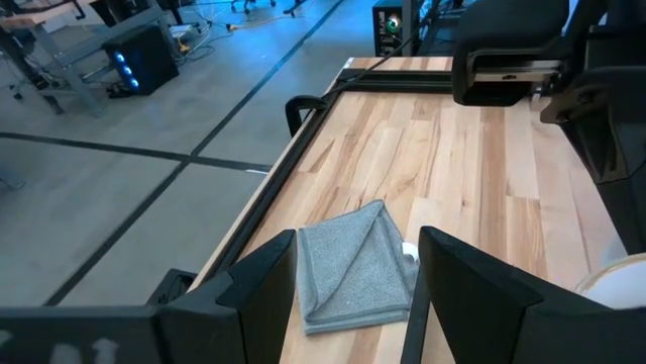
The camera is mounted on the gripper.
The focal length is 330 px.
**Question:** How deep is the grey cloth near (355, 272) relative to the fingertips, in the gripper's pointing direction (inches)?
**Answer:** 10.4 in

